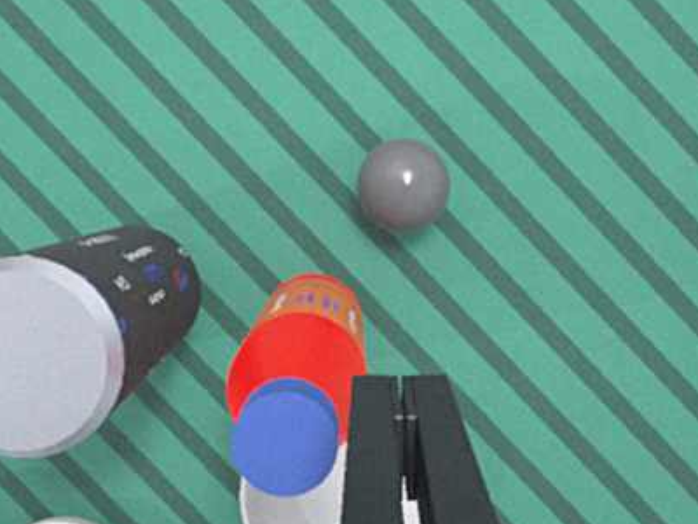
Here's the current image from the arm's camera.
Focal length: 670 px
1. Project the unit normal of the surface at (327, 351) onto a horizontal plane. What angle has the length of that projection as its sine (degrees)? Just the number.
68
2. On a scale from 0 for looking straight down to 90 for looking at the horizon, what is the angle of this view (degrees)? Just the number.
8
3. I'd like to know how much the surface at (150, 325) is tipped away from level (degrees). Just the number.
90
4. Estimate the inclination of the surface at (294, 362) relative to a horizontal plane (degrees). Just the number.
68
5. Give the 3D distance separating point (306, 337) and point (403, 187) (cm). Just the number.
9.0
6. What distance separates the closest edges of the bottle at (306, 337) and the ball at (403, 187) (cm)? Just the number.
3.5
